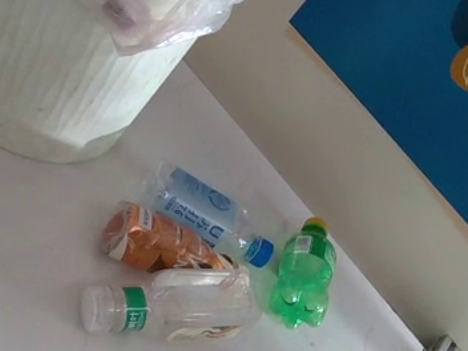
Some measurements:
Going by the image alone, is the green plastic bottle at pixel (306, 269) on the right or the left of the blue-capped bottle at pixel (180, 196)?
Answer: right
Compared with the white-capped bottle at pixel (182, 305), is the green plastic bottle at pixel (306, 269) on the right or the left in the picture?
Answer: right
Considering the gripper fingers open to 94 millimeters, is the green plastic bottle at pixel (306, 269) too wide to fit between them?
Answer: no
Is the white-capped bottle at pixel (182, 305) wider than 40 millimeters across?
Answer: yes
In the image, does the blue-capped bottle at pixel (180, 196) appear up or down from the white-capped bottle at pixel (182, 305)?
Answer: up
